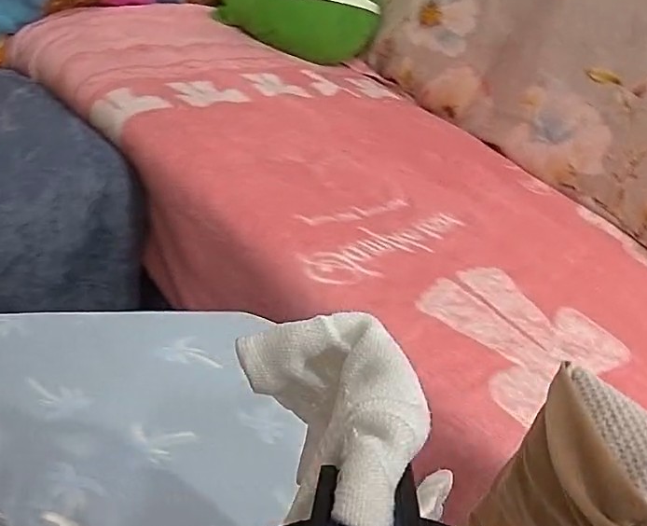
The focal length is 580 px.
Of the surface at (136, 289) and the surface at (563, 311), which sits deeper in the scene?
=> surface at (136, 289)
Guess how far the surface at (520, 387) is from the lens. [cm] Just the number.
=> 51.5
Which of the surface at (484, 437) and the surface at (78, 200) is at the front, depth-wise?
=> surface at (484, 437)
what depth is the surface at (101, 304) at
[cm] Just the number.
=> 77.5
